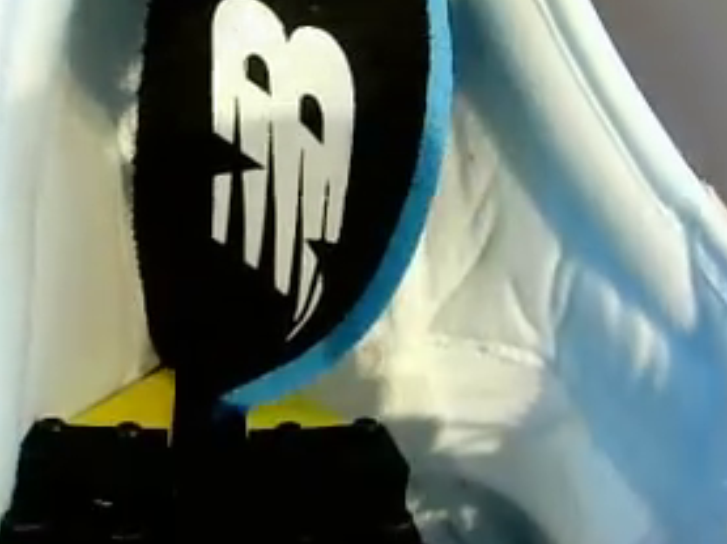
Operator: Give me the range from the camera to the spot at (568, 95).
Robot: about 7.1 cm
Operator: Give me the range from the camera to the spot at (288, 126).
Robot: about 7.7 cm
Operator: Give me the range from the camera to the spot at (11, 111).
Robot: about 4.9 cm
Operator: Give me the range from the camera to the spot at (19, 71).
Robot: about 4.8 cm
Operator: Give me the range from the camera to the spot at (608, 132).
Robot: about 7.1 cm
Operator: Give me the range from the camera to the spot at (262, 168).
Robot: about 8.0 cm
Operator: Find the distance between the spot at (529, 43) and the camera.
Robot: about 7.0 cm
